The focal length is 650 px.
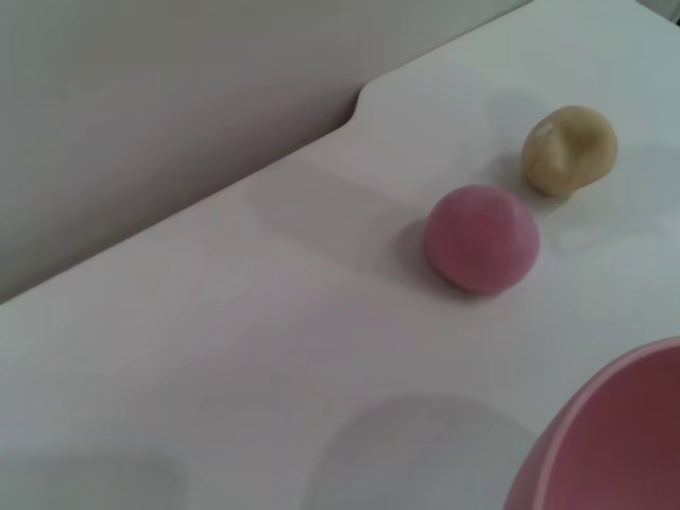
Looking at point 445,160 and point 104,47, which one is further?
point 445,160

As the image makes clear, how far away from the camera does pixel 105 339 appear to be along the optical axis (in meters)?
0.31

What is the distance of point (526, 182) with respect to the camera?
17.71 inches

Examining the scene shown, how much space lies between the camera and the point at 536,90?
52.8 cm

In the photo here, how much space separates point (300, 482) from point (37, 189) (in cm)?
18.4

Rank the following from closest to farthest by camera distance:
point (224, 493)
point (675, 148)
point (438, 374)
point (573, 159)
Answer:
1. point (224, 493)
2. point (438, 374)
3. point (573, 159)
4. point (675, 148)

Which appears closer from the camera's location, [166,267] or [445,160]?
[166,267]

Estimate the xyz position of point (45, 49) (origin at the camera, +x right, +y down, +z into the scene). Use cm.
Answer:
(-11.7, -8.5, 26.5)

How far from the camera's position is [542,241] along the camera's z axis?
41.4 centimetres

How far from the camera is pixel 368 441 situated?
30.3 centimetres

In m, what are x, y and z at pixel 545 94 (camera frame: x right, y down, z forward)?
(0.172, -0.132, 0.527)

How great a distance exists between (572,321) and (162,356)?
0.23 meters

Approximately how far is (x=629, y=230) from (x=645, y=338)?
9.0 cm

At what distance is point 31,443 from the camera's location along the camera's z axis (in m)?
0.27

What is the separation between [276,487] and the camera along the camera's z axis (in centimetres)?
28.0

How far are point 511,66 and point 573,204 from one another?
16.0cm

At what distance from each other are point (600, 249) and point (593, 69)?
22.3cm

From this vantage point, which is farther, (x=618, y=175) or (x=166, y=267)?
(x=618, y=175)

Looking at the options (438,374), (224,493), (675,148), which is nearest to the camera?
(224,493)

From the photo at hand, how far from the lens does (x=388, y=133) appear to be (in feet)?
1.49

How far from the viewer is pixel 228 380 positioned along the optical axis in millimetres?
308

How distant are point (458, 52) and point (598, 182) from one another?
0.16 meters

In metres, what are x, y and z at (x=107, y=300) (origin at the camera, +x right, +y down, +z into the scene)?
(-0.111, 0.021, 0.323)
